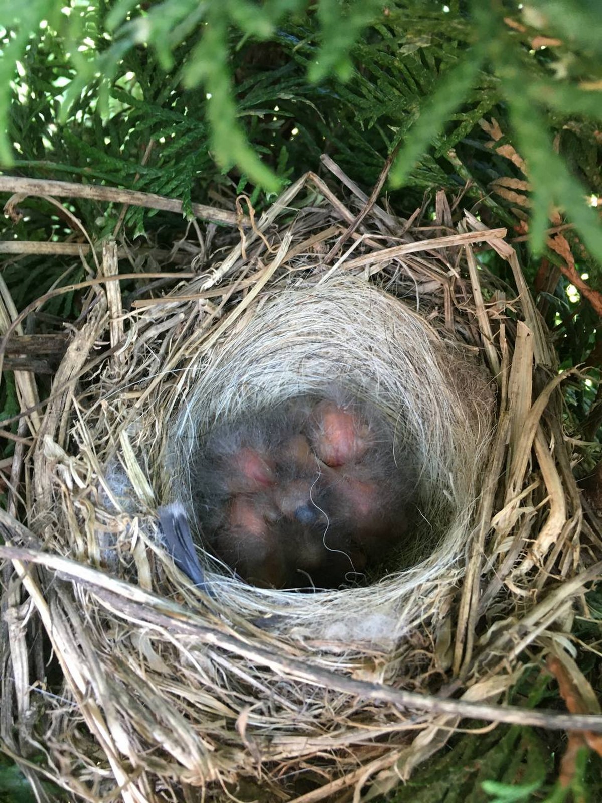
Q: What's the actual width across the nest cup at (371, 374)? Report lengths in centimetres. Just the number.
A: 6.0
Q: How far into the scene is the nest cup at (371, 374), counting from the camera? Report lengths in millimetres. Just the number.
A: 209
